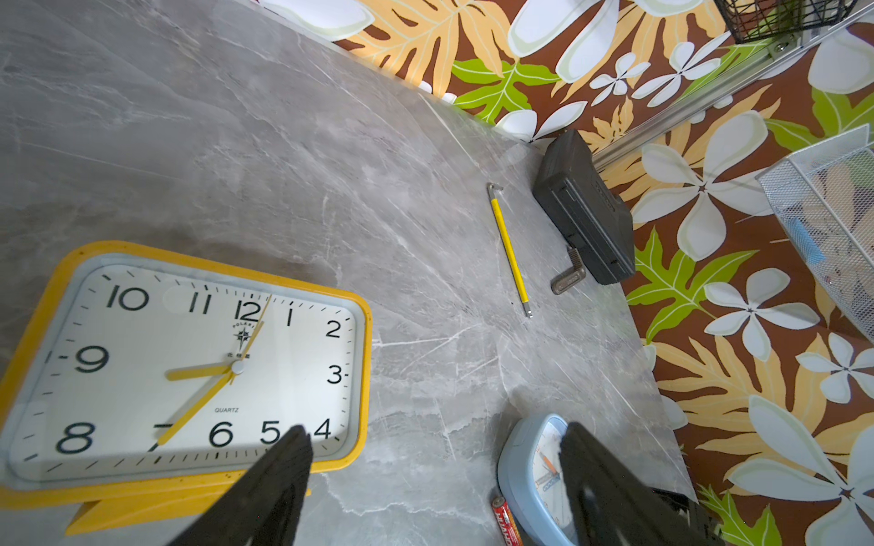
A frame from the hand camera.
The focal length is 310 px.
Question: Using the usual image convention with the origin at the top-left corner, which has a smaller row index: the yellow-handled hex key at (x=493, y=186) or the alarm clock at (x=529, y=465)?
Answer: the yellow-handled hex key

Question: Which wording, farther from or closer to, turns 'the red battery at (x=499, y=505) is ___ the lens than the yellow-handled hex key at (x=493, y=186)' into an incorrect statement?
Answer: farther from

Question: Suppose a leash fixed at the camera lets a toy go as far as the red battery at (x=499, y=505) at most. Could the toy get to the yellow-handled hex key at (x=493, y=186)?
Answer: no

